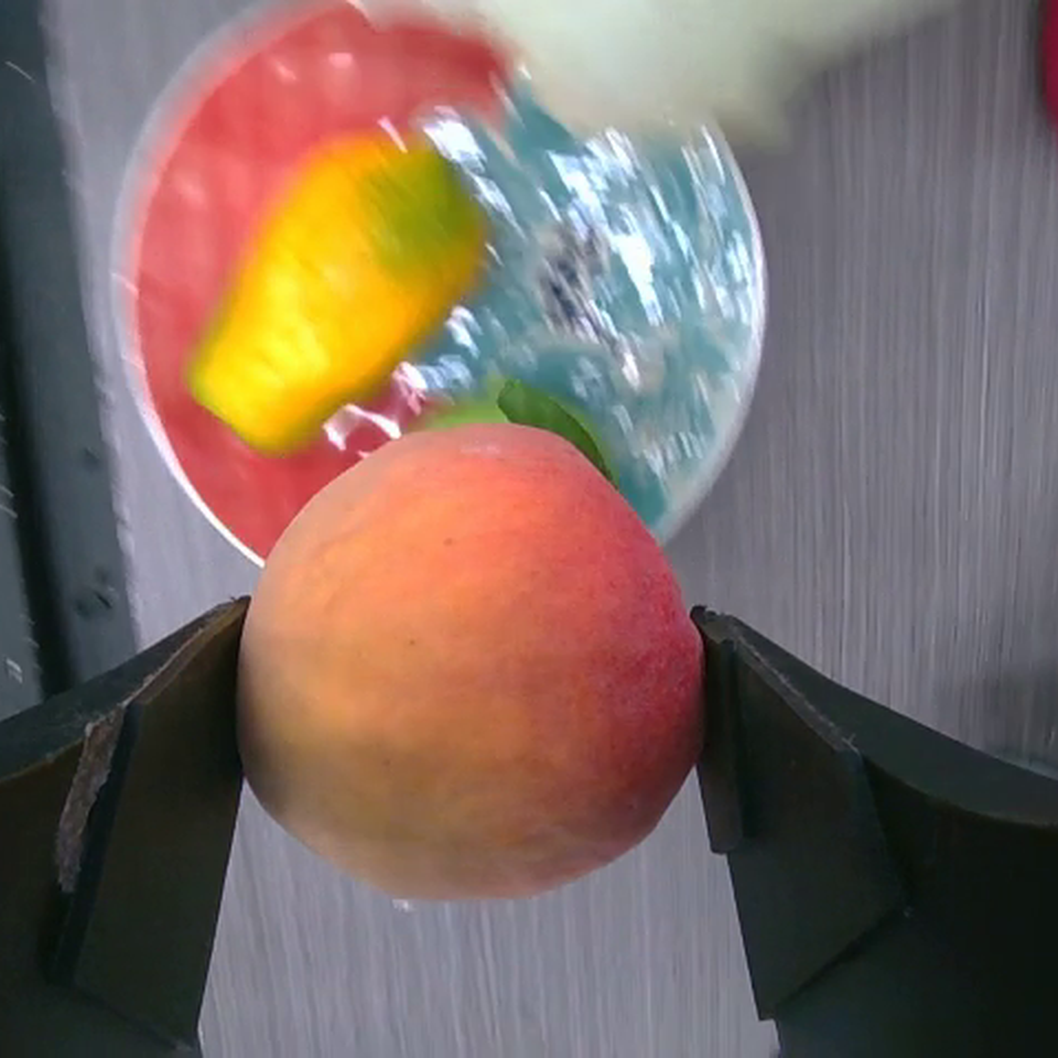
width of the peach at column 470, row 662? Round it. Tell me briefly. About 3 in across.
